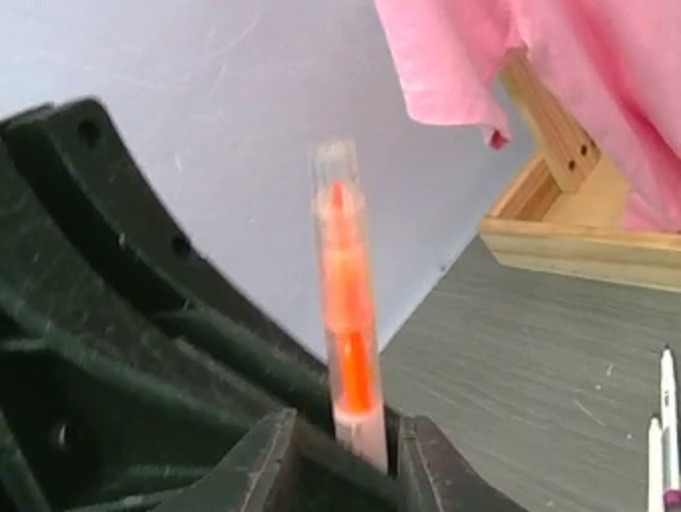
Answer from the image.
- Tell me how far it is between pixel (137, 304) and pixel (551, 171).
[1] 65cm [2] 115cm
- 1
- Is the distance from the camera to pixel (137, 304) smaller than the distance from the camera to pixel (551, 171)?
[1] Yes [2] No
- 1
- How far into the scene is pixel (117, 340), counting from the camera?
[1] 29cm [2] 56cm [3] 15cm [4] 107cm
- 3
